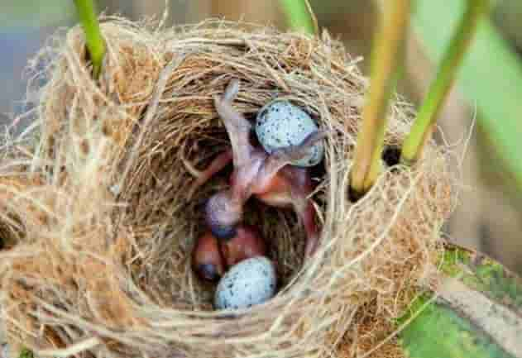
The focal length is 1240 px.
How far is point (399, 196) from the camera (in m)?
0.261
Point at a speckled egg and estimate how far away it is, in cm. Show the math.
Pixel: (287, 130)
Opposite edges: (261, 109), (322, 158)
Size in the image = √((322 - 261)² + (158 - 109)²) = 78 px
Real size ≈ 1.8 cm
Distance from the camera = focal length · real size / size in the image = 1240 · 1.8 / 78 = 28.6 cm
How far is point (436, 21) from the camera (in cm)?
28.1
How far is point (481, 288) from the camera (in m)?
0.283
